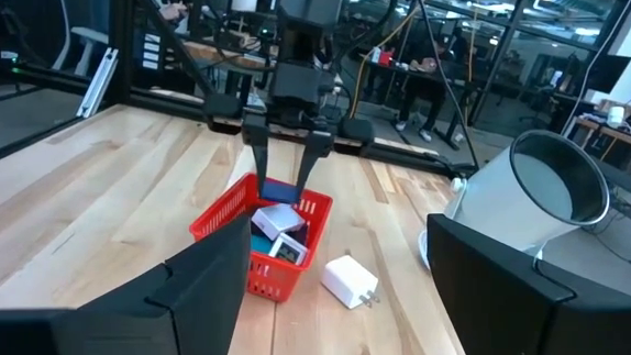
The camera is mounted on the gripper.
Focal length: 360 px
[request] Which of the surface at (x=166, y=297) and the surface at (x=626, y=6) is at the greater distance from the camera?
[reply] The surface at (x=626, y=6).
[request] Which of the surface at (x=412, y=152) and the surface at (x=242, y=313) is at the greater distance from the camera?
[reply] The surface at (x=412, y=152).
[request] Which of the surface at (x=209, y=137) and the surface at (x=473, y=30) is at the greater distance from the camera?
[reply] The surface at (x=473, y=30).
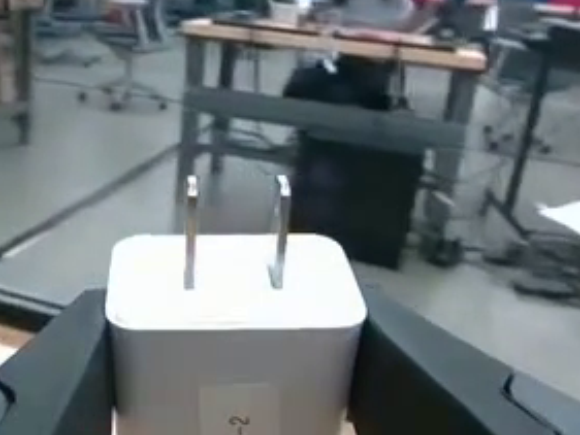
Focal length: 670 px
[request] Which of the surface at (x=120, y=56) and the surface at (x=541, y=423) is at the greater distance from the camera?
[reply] The surface at (x=120, y=56).
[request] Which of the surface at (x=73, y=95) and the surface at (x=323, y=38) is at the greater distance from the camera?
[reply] The surface at (x=73, y=95).
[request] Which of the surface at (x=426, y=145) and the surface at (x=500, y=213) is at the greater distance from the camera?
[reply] The surface at (x=500, y=213).
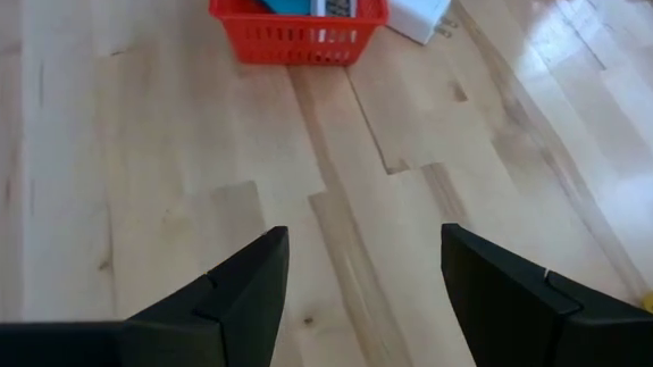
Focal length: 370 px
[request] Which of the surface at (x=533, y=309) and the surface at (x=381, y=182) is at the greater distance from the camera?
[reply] The surface at (x=381, y=182).
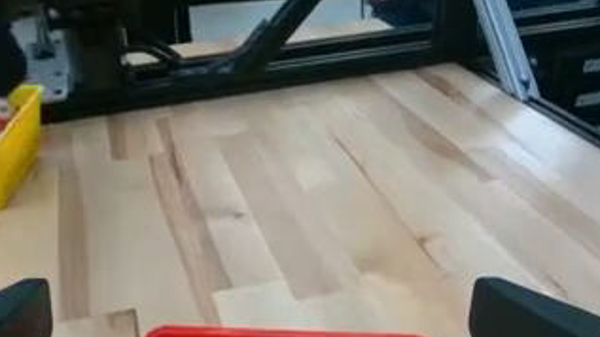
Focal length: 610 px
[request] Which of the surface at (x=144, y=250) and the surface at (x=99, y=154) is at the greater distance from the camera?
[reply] The surface at (x=99, y=154).
